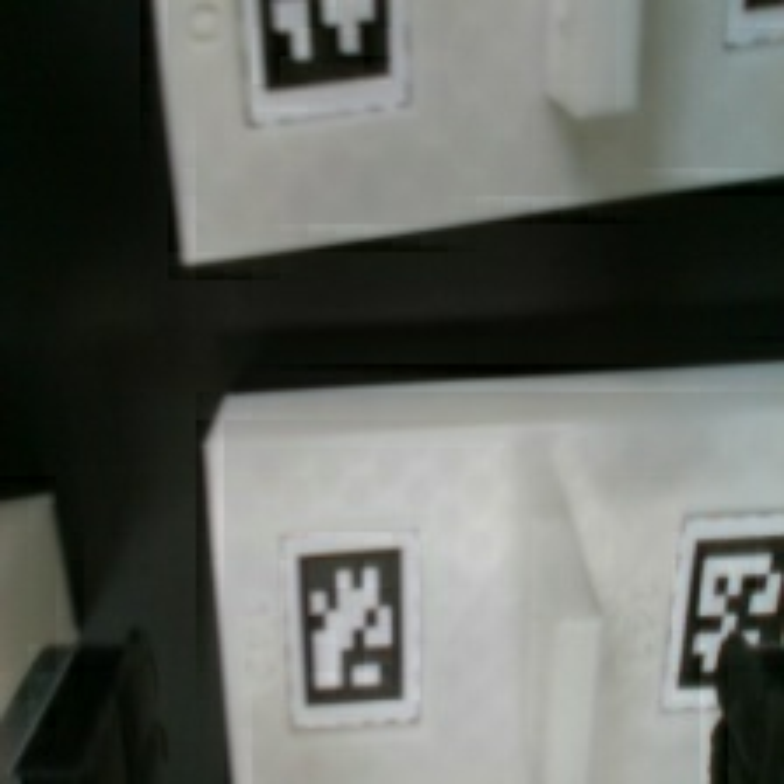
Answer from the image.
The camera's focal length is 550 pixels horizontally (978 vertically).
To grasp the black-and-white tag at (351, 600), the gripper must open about 2.5 cm.
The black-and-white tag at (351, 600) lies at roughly 10.4 cm from the camera.
